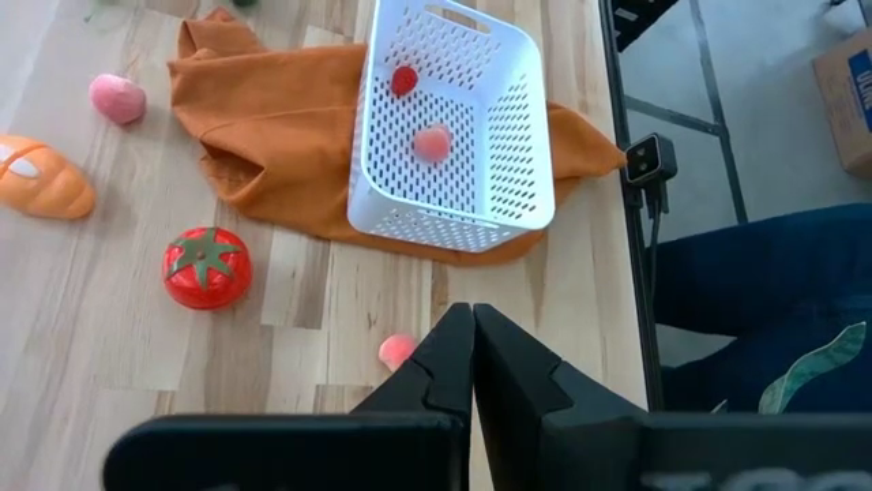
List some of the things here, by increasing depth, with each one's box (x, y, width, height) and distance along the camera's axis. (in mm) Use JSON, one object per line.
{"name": "orange toy carrot", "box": [0, 135, 95, 85], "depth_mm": 270}
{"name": "red tomato timer", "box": [162, 228, 90, 82], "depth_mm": 274}
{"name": "orange cloth", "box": [169, 10, 455, 256], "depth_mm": 341}
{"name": "red toy raspberry", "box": [391, 65, 27, 32], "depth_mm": 408}
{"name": "white plastic basket", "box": [347, 0, 208, 252], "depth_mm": 415}

